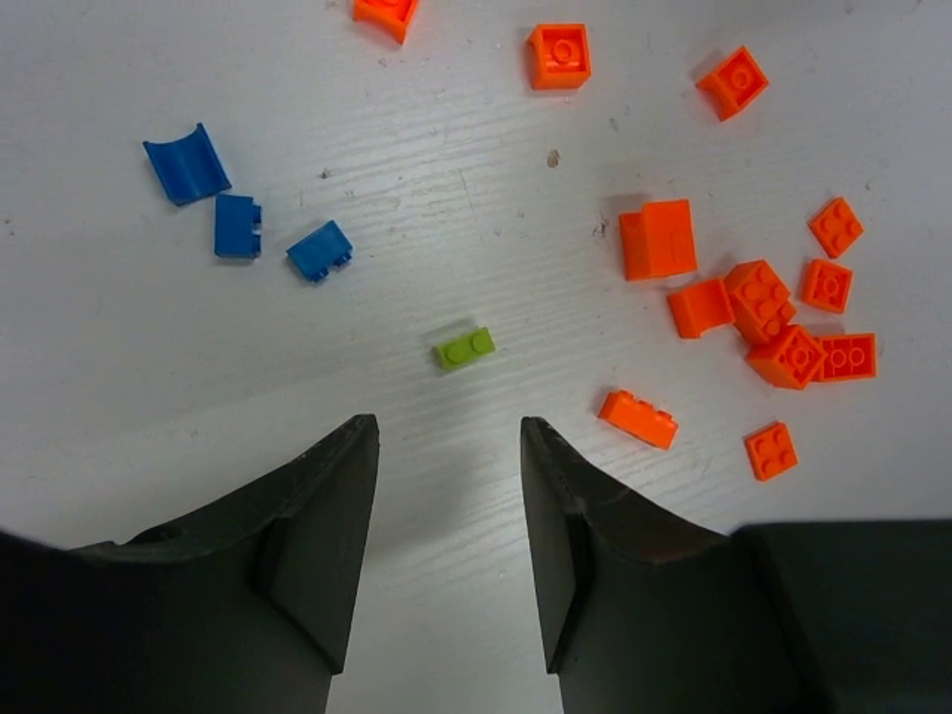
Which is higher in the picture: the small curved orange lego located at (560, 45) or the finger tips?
The small curved orange lego located at (560, 45).
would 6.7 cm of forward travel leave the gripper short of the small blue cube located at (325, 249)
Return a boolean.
False
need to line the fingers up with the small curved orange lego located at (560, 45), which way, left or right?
Right.
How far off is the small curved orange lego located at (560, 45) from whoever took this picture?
17.5 cm.
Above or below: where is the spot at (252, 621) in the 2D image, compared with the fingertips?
Below.
